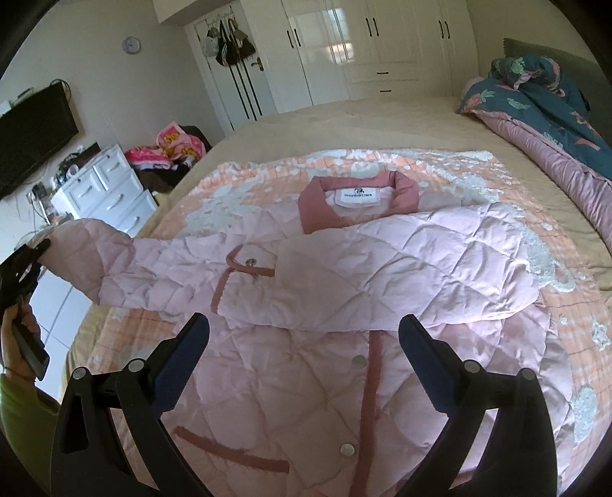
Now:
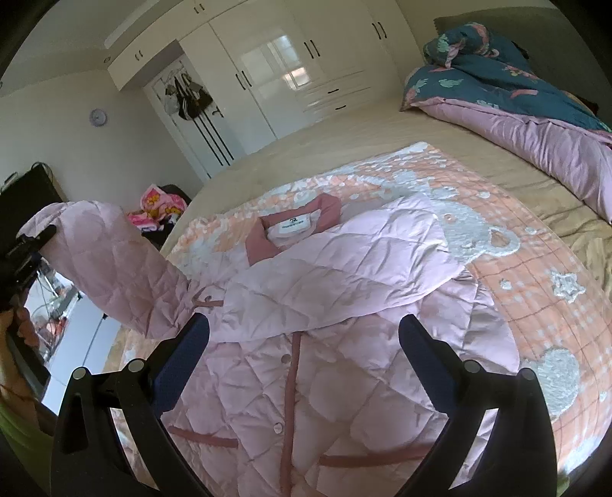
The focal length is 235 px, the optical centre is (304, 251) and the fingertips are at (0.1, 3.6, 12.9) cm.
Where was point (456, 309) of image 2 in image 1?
[537, 334]
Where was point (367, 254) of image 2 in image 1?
[463, 256]
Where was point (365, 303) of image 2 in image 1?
[463, 312]
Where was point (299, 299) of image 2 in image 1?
[387, 290]
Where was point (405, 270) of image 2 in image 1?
[500, 283]
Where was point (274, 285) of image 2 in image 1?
[353, 265]
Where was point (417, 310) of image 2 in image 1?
[501, 327]
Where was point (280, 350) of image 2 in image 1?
[354, 350]
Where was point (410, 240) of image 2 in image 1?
[503, 252]
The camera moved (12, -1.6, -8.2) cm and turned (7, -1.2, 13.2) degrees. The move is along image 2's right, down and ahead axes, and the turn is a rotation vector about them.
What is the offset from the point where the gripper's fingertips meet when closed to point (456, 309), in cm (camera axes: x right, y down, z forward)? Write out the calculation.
In image 1: (537, 334)
Lens distortion: too large to triangulate
Depth by eye ≈ 22.5 cm
Right of the camera ≈ 17.6 cm
Down from the camera ≈ 6.8 cm
Offset = (right, down, depth) − fingertips = (17.6, 6.8, 22.5) − (0.1, 3.6, 12.9) = (17.5, 3.2, 9.6) cm
Between the fingers? no
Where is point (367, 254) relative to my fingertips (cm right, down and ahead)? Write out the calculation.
In image 1: (463, 256)
Lens distortion: too large to triangulate
Depth by eye ≈ 33.2 cm
Right of the camera ≈ 9.1 cm
Down from the camera ≈ 0.5 cm
Offset = (right, down, depth) − fingertips = (9.1, 0.5, 33.2) − (0.1, 3.6, 12.9) = (9.0, -3.1, 20.3) cm
Between the fingers? no
